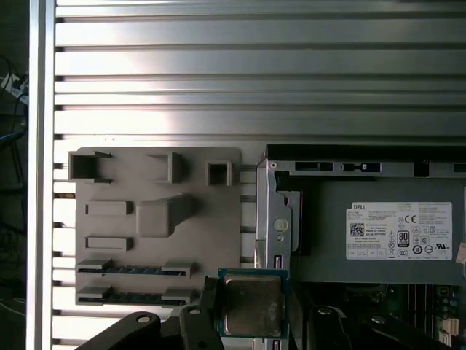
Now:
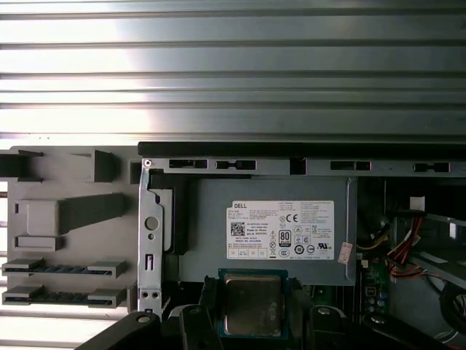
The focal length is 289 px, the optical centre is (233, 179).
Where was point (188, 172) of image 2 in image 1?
[313, 174]
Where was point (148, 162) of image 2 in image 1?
[274, 164]
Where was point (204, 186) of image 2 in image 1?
[324, 188]
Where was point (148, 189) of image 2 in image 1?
[277, 191]
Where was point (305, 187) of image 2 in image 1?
[423, 188]
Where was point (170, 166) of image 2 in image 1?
[296, 168]
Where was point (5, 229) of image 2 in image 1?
[73, 230]
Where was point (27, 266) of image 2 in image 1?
[100, 267]
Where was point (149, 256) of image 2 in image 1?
[278, 257]
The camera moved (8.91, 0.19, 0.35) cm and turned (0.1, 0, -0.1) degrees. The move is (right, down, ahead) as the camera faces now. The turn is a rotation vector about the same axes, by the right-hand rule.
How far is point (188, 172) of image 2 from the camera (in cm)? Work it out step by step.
Same point in image 1: (313, 174)
Lens distortion: small
Without the rotation = (313, 174) rotated by (-0.1, 0, 0.1) degrees = (313, 175)
Parallax in x = 313 - 188 = 125 px
Pixels from centre = 313 - 233 = 80 px
Depth = (focal length * move right - pixels from centre * move ahead) / parallax = (289 * 8.91 - 80 * 0.35) / 125 = (2574.99 - 28) / 125 = 2546.99 / 125 = 20.4 cm
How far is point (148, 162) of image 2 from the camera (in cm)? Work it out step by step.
Same point in image 1: (274, 164)
Lens distortion: small
Without the rotation = (274, 164) rotated by (-0.1, 0, 0.1) degrees = (274, 165)
Parallax in x = 274 - 148 = 126 px
Pixels from centre = 274 - 233 = 41 px
Depth = (focal length * move right - pixels from centre * move ahead) / parallax = (289 * 8.91 - 41 * 0.35) / 126 = (2574.99 - 14.35) / 126 = 2560.64 / 126 = 20.3 cm
